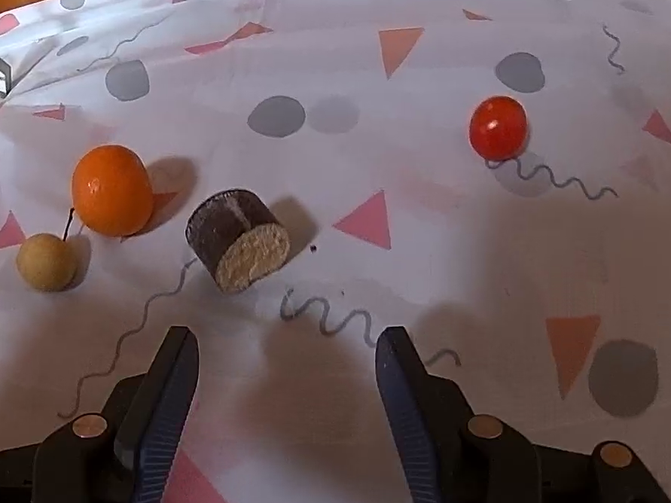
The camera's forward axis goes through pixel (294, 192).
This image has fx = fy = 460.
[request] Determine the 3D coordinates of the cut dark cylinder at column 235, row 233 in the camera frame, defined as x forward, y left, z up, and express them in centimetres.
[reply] (16.2, 1.8, -0.7)
